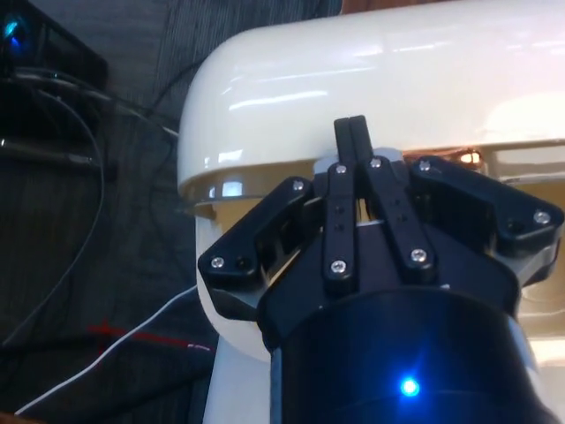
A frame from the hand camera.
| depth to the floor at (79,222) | 148 centimetres |
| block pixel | not in this picture |
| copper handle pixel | (468,157) |
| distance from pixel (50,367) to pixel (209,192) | 133 centimetres |
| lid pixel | (354,71) |
